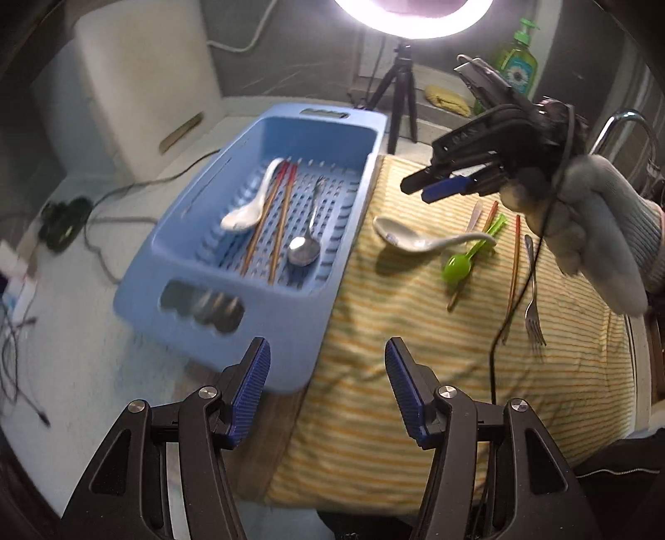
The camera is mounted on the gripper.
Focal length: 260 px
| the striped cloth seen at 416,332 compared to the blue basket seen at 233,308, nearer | The striped cloth. |
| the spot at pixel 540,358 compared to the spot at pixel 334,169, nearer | The spot at pixel 540,358. |
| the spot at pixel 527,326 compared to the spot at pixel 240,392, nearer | The spot at pixel 240,392. |
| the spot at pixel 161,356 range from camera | 21 centimeters. |
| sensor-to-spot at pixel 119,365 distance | 20 centimeters. |
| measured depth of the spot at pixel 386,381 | 18 centimeters. |
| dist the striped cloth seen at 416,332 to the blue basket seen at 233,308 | 17 centimeters. |
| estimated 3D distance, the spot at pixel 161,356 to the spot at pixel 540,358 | 40 centimeters. |
